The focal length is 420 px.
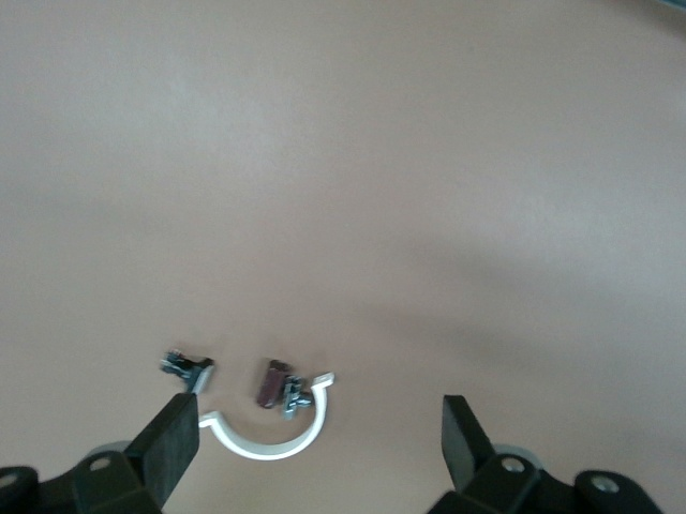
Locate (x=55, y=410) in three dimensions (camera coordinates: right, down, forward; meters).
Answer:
(-0.418, 0.214, 0.591)

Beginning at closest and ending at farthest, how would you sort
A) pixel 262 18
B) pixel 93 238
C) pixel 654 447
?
pixel 262 18 < pixel 93 238 < pixel 654 447

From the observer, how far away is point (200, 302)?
56.2 cm

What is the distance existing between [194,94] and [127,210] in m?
0.173

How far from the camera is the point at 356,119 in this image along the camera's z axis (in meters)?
0.519

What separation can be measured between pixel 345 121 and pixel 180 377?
40.4cm

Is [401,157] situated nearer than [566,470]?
Yes

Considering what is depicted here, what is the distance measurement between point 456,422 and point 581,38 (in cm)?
55.4

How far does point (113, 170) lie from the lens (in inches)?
20.85

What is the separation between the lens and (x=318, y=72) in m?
0.509

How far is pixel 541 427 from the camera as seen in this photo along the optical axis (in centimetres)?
59.8

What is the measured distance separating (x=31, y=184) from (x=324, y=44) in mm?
416

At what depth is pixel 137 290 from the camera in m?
0.559

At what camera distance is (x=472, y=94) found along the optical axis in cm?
51.4

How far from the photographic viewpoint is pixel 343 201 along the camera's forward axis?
1.765ft

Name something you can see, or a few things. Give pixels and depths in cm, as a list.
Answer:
- white clip [265, 452]: 58.5 cm

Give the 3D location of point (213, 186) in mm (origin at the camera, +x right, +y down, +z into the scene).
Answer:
(-171, -96, 534)

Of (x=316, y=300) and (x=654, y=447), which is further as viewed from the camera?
(x=654, y=447)
